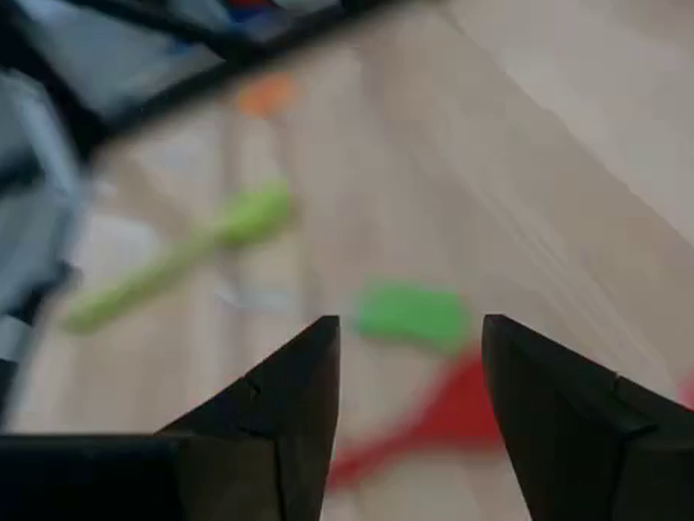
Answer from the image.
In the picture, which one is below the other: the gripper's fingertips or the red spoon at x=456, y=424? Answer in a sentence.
In the picture, the red spoon at x=456, y=424 is below the gripper's fingertips.
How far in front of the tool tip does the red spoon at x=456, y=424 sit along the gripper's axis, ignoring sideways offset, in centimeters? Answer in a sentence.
To be level with the red spoon at x=456, y=424, the gripper must still advance 8.5 centimeters.
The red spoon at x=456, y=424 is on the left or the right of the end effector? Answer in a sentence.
To line up with the red spoon at x=456, y=424, the gripper must shift right.
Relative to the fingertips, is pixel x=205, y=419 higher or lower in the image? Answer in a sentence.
Pixel x=205, y=419 is lower in the image.
